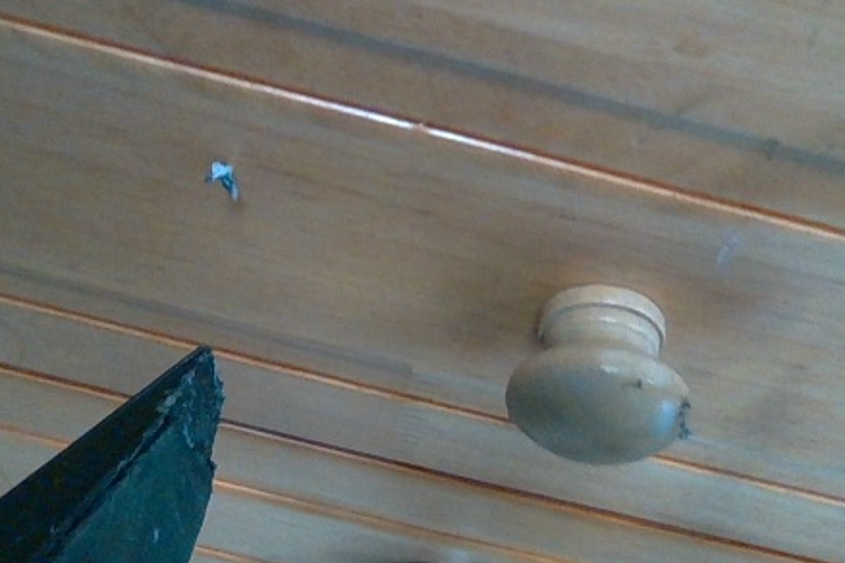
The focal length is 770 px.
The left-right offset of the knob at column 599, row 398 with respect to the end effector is 1 centimetre to the right.
